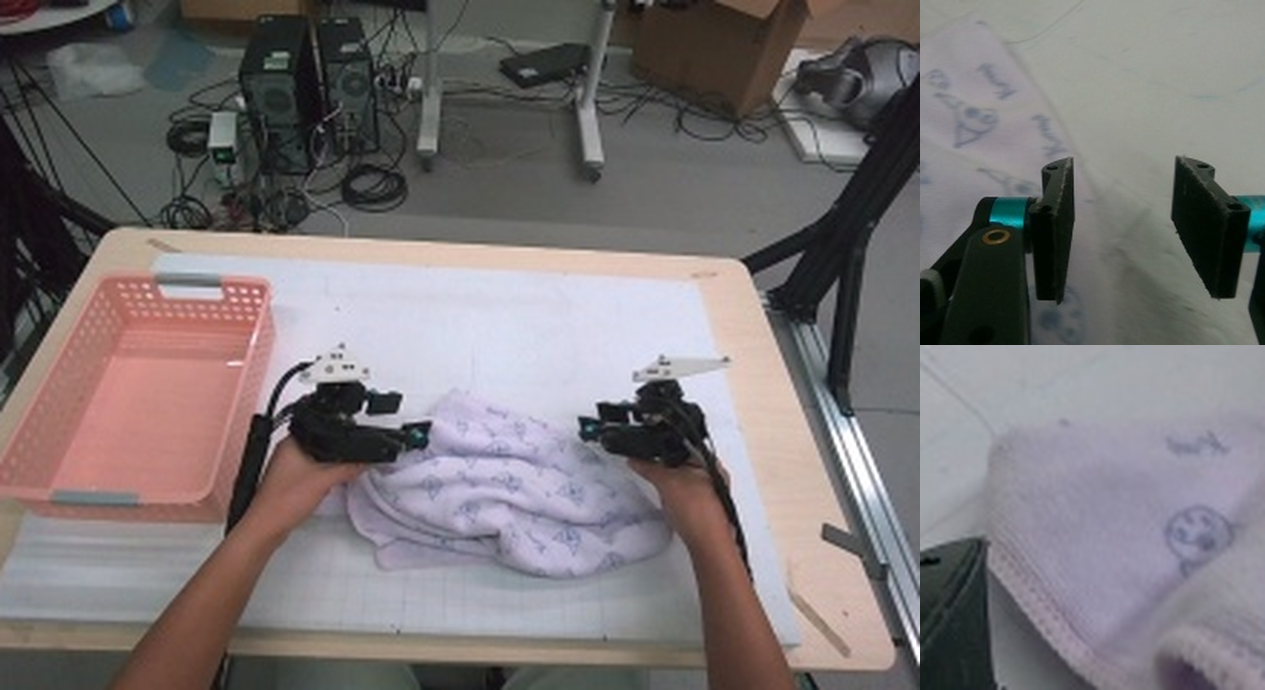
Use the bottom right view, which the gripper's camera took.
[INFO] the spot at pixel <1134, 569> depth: 6.8 in.
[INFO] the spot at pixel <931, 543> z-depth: 7.5 in.
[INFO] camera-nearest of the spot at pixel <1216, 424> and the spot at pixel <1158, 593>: The spot at pixel <1158, 593>.
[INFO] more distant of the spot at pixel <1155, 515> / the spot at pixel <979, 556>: The spot at pixel <1155, 515>.
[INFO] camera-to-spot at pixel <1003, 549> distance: 6.9 in.
